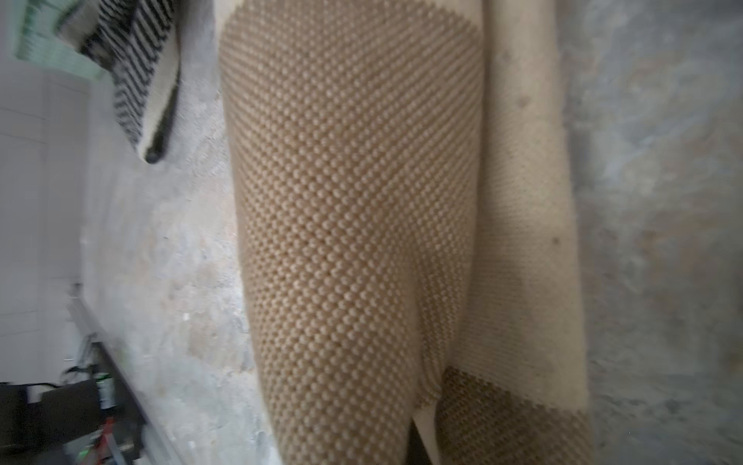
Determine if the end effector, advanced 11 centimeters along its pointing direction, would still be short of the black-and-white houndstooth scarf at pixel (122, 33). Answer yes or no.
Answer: yes
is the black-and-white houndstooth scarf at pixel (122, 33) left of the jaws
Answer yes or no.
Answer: yes
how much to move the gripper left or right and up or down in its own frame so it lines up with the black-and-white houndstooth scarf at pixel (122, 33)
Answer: Go 24 centimeters to the left and 15 centimeters up.
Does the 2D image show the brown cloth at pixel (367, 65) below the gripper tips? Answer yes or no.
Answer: No.
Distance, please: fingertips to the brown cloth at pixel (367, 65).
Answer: Distance is 10 centimeters.
